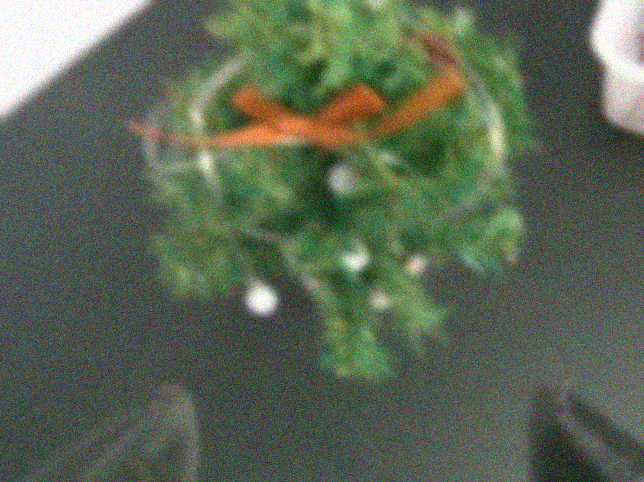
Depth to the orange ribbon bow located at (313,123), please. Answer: 9.3 inches.
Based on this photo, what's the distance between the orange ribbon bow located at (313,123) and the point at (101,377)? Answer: 12.1 inches.
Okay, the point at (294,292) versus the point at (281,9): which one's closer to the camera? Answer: The point at (281,9).
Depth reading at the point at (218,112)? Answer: 9.7 inches.
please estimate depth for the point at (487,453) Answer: 15.4 inches.
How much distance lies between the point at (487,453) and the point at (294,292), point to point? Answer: 7.3 inches.
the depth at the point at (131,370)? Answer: 17.5 inches.
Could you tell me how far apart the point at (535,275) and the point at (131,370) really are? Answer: 12.7 inches.
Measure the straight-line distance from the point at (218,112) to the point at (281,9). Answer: 2.5 inches.
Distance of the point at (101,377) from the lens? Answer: 17.5 inches.
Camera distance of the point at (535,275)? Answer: 17.4 inches.
